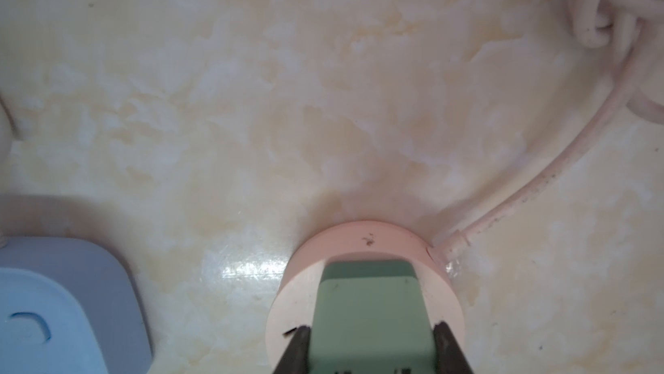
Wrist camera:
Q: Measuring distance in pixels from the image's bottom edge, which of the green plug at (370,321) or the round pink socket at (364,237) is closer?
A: the green plug
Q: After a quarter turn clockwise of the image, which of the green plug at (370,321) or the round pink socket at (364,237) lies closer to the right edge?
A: the round pink socket
